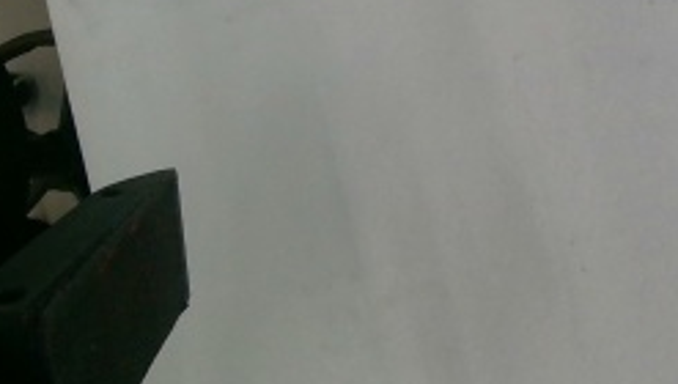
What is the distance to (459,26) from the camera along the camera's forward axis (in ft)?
0.572

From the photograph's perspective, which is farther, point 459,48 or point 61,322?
point 459,48

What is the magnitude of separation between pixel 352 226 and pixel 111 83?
89mm

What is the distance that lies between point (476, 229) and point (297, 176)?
0.185 ft

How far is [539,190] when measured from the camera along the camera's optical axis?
17.4 centimetres

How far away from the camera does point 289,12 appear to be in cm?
18.2

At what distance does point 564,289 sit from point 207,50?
0.429ft

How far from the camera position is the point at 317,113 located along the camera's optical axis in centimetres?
18.3

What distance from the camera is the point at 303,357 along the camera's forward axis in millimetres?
188

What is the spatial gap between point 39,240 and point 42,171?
49.0 cm

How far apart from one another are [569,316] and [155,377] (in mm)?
130

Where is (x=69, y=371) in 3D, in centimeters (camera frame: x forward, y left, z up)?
(6.7, 2.8, -1.9)

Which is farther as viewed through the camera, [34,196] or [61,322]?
[34,196]

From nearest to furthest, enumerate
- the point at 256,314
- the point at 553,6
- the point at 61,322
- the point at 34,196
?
the point at 61,322, the point at 553,6, the point at 256,314, the point at 34,196

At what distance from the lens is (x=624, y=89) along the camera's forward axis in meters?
0.168

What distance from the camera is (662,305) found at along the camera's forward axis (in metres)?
0.170

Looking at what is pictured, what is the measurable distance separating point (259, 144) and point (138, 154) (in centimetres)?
3.9

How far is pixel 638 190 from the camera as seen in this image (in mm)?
169

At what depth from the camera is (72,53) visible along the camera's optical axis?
0.194m

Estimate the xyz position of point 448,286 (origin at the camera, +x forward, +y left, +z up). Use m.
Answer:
(0.180, -0.033, -0.028)

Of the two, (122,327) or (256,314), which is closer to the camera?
(122,327)

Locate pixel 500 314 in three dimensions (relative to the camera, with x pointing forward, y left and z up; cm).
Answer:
(17.8, -4.9, -3.7)

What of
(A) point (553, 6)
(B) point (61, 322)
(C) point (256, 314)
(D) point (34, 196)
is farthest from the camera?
(D) point (34, 196)
